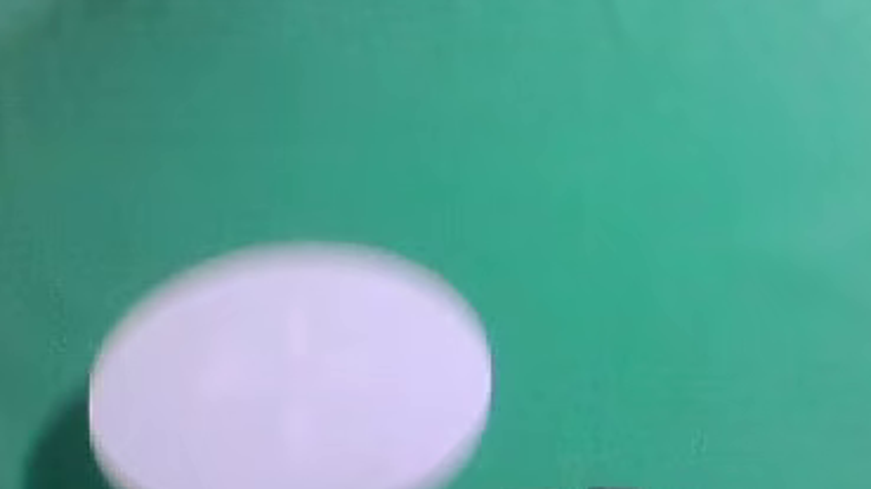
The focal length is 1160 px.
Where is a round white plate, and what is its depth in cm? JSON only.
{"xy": [291, 393], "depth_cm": 35.4}
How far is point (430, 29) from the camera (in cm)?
57.5
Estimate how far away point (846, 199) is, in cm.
42.5
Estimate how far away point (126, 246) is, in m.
0.437
